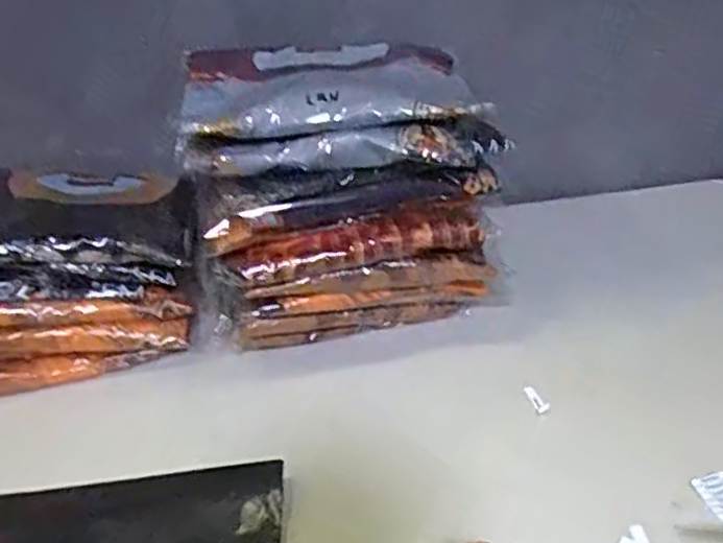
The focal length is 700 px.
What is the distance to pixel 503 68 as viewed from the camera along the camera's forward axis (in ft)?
2.53

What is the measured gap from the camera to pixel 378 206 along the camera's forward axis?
0.55 meters

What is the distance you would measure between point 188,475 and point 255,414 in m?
0.14

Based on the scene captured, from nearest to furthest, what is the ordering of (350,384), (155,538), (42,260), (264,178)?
(155,538) < (264,178) < (42,260) < (350,384)

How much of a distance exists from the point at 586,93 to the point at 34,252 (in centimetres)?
56.4

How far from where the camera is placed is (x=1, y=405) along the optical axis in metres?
0.60

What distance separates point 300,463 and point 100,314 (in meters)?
0.22

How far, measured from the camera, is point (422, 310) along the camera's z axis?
0.64m

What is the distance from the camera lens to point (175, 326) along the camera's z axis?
613 millimetres

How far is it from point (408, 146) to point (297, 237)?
0.377 ft

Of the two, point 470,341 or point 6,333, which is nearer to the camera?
point 6,333

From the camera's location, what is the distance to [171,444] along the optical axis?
612 mm

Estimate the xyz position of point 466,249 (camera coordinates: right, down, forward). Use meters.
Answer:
(0.086, -0.018, 0.570)

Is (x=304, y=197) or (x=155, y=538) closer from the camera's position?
(x=155, y=538)

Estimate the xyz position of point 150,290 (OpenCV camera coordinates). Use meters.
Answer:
(-0.181, 0.017, 0.601)

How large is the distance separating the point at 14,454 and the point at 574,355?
0.50 m

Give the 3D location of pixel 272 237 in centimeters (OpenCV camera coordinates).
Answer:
(-7.0, -2.7, 55.0)

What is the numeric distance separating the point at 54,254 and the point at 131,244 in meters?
0.06

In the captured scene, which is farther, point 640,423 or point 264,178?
point 640,423

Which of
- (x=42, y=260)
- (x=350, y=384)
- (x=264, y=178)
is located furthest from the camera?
(x=350, y=384)

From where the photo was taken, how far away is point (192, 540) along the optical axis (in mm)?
449

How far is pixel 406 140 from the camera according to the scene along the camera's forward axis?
0.51 meters

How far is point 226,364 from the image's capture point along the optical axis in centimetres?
62.0
